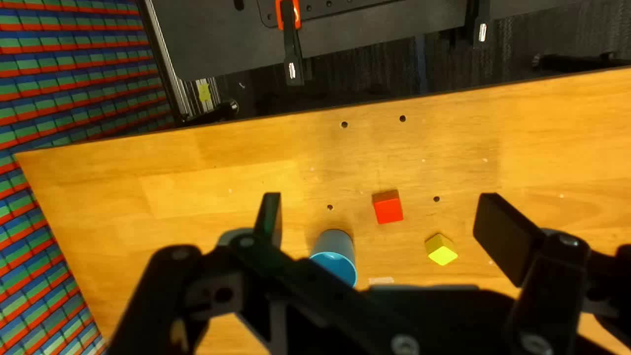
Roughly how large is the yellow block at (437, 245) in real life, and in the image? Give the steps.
Real span: about 4.6 cm
Edge pixels: (432, 235), (447, 263)
Apparent span = sqrt((447 - 432)^2 + (263 - 235)^2) = 32 px
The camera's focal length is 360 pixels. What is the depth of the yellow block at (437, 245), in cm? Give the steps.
Depth = focal length * real span / apparent span = 360 * 4.6 / 32 = 51.7 cm
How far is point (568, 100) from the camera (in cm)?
46.2
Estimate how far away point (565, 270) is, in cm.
9.6
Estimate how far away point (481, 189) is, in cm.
51.7
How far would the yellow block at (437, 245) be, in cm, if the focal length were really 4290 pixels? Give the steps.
Depth = focal length * real span / apparent span = 4290 * 4.6 / 32 = 616.7 cm
